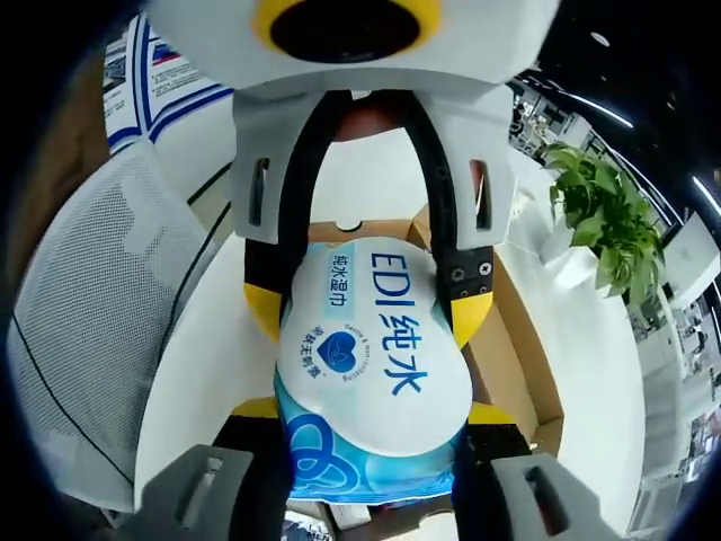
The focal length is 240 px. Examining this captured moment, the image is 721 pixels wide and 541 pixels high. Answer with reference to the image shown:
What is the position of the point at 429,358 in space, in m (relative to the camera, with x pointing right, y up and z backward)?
(0.021, -0.025, -0.084)

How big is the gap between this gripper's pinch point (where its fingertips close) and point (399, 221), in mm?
188

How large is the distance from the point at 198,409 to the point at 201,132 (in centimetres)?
186.5

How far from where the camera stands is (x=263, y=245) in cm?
8.9

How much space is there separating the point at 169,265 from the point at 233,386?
0.175m

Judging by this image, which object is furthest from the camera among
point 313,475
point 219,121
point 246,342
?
point 219,121

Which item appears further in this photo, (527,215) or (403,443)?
(527,215)

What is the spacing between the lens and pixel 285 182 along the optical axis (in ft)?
0.232

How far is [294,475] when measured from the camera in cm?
6.2

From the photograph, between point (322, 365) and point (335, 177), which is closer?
point (322, 365)

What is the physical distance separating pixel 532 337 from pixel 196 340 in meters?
0.425

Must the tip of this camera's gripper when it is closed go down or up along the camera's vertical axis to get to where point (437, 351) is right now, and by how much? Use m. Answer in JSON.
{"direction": "up", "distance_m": 0.032}

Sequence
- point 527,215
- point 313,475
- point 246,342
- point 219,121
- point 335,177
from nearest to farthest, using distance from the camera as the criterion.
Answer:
point 313,475
point 246,342
point 335,177
point 527,215
point 219,121

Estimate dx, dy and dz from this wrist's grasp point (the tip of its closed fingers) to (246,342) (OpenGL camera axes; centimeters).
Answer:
(-15.4, -0.3, -11.1)

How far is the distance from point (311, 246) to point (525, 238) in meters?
0.560

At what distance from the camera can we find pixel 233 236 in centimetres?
31.4

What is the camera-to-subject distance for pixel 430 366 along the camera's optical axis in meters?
0.082

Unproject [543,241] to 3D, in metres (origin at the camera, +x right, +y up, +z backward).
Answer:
(0.462, 0.132, -0.511)

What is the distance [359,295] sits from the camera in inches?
3.88

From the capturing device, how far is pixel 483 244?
3.13 inches

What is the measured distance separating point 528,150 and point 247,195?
5739 millimetres

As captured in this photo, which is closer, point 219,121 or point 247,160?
point 247,160

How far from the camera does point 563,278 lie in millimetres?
411

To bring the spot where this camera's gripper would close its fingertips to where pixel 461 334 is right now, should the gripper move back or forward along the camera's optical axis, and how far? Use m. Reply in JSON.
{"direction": "back", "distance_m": 0.024}

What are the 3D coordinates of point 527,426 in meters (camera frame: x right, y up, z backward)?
(0.196, -0.171, -0.216)

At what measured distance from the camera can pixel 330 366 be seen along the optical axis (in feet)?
0.257

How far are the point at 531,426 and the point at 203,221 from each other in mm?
1840
